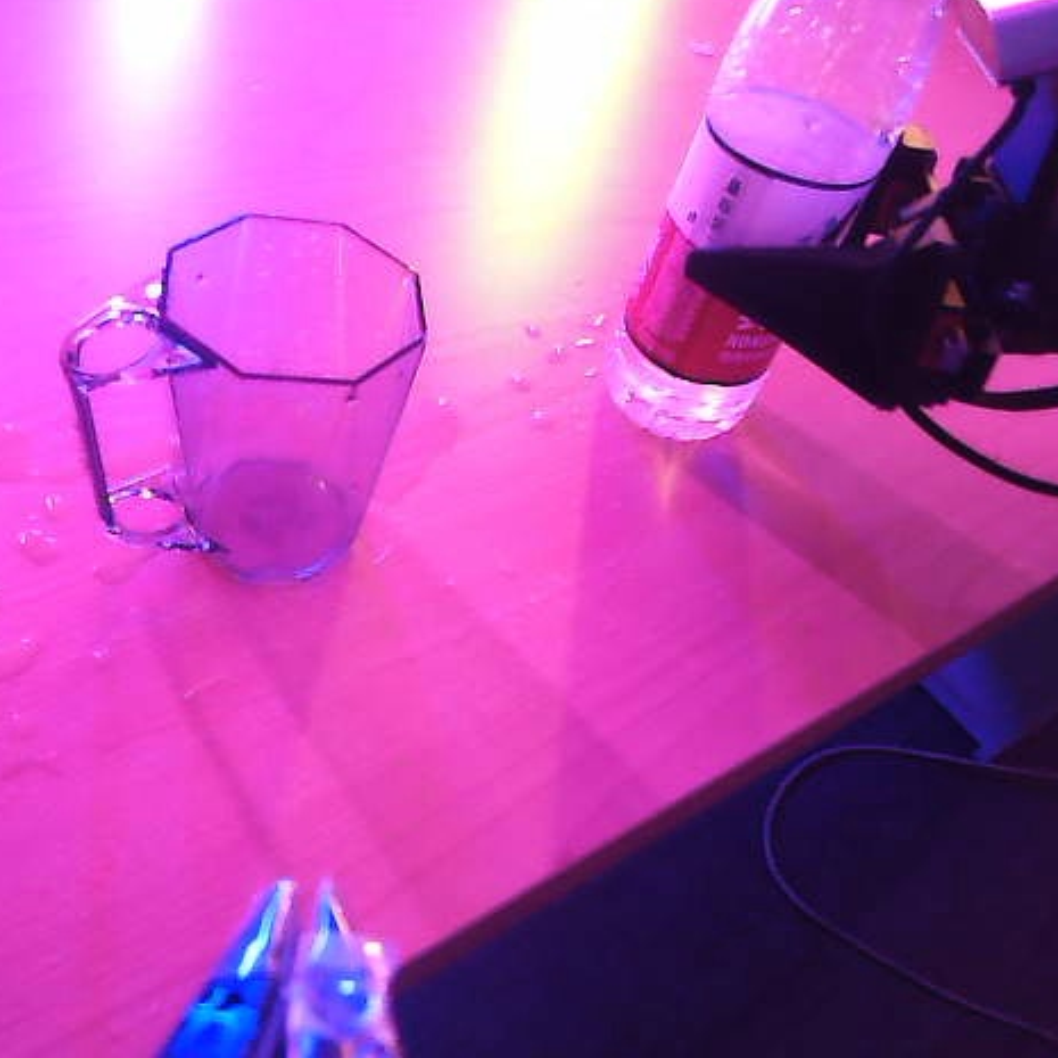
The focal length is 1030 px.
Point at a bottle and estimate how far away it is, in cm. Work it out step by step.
Pixel: (827, 62)
Opposite edges: (689, 147), (844, 220)
Apparent size = sqrt((844 - 689)^2 + (220 - 147)^2) = 171 px
Actual size ≈ 6.1 cm
Distance = focal length * actual size / apparent size = 1030 * 6.1 / 171 = 36.7 cm
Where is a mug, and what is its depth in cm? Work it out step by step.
Pixel: (280, 335)
Opposite edges: (177, 546), (287, 216)
Apparent size = sqrt((287 - 177)^2 + (546 - 216)^2) = 348 px
Actual size ≈ 11.6 cm
Distance = focal length * actual size / apparent size = 1030 * 11.6 / 348 = 34.3 cm
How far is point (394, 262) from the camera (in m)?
0.324
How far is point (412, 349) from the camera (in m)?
0.300
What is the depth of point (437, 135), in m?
0.589
